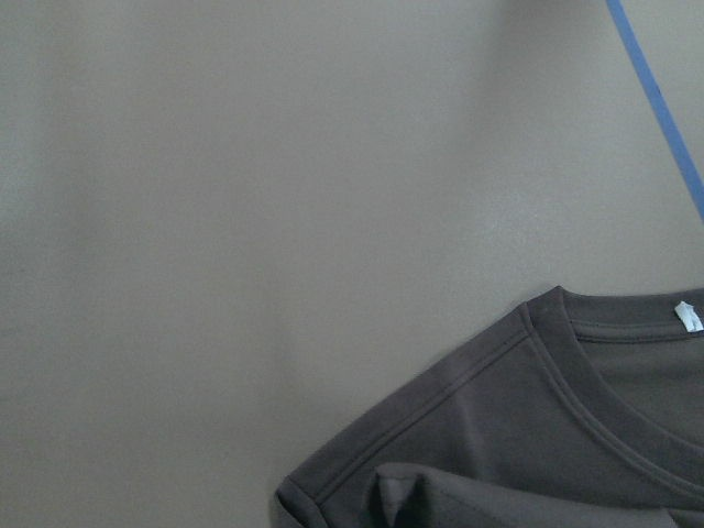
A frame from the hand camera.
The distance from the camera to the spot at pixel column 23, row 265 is 0.254 m.
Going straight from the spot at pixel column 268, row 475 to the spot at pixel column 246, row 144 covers 0.173 m.
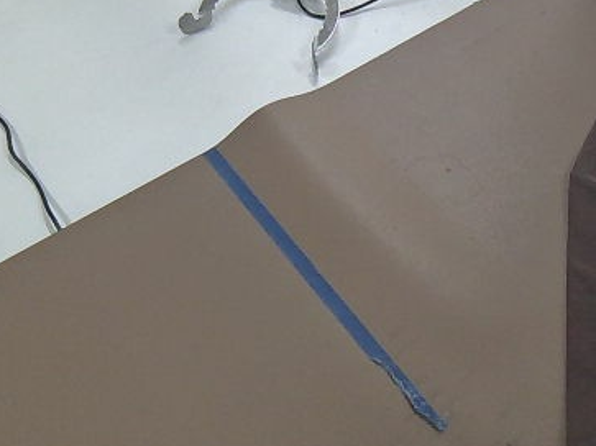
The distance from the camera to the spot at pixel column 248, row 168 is 0.534 m.
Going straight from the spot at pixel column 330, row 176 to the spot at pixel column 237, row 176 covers 0.064 m.
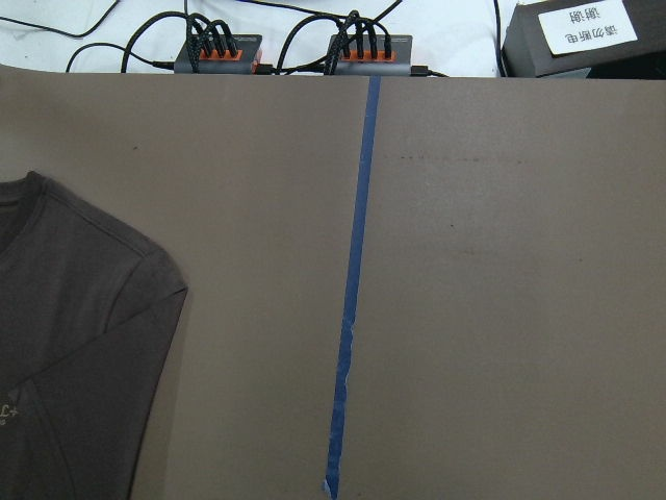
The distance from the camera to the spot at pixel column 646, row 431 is 0.336 m.
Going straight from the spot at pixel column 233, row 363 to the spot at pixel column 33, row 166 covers 0.276 m.
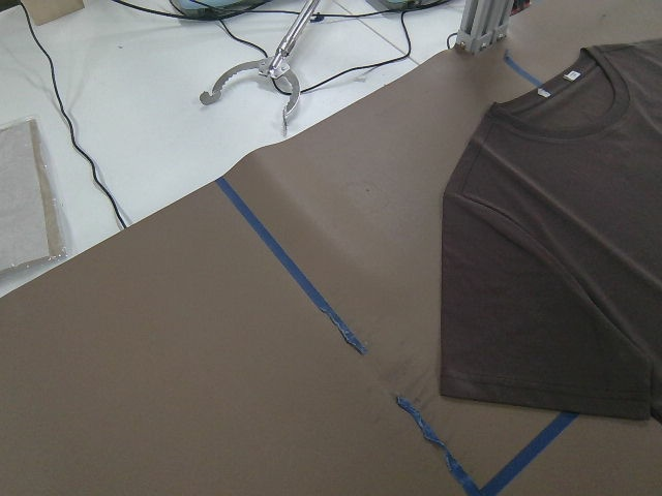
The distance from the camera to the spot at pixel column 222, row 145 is 0.703 m.
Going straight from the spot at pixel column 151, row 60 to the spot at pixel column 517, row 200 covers 0.636 m.
